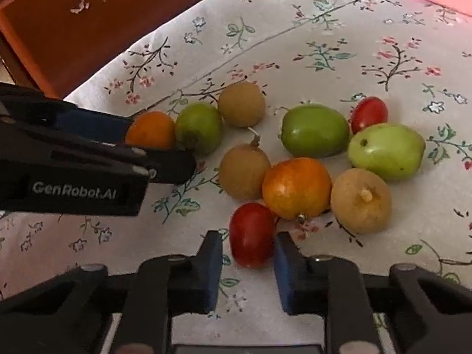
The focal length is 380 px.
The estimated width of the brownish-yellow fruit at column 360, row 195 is 0.03m.
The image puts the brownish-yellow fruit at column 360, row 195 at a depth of 0.15m.
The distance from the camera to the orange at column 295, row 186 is 0.17m.
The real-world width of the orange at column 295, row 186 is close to 0.03m.
